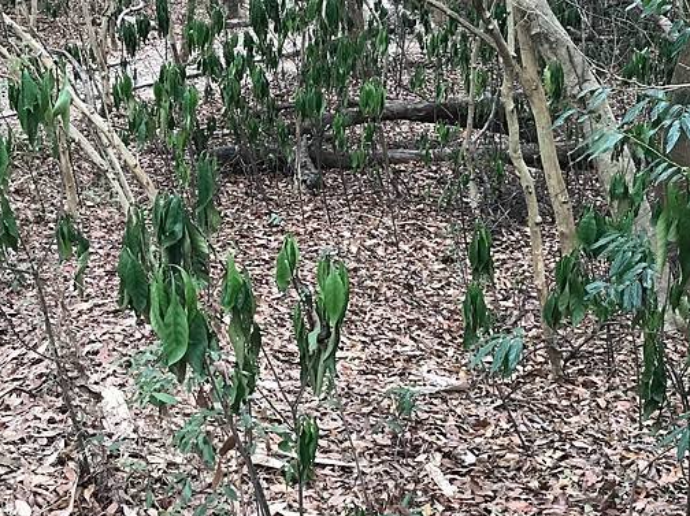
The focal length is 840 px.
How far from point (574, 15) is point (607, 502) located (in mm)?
4176

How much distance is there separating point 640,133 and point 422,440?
64.3 inches

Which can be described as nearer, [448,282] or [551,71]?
[551,71]

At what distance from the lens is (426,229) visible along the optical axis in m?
6.04

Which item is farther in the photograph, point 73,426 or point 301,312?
point 73,426

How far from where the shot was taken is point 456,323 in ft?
15.8

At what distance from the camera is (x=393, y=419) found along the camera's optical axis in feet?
10.2

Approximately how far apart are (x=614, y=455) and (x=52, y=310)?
2.88 m

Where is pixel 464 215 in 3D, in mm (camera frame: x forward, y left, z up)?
(6057, -859, 305)

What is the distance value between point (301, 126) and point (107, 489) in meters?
3.64

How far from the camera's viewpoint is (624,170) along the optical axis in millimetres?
3708

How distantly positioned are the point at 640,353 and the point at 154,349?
279 cm

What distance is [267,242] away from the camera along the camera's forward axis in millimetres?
5749

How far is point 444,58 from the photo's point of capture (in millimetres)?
7600

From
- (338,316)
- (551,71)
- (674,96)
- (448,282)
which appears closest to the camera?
(338,316)

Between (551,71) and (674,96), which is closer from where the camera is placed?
(674,96)

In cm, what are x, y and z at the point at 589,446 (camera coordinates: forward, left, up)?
(357, -103, -79)

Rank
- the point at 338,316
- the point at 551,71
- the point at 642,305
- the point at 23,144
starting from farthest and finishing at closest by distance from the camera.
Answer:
the point at 23,144 → the point at 551,71 → the point at 642,305 → the point at 338,316

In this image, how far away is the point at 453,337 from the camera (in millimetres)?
4664

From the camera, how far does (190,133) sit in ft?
17.6

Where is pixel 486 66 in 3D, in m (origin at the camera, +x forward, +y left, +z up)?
(6.27, -1.06, 1.43)

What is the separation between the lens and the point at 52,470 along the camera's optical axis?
10.2ft

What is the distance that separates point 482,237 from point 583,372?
138cm
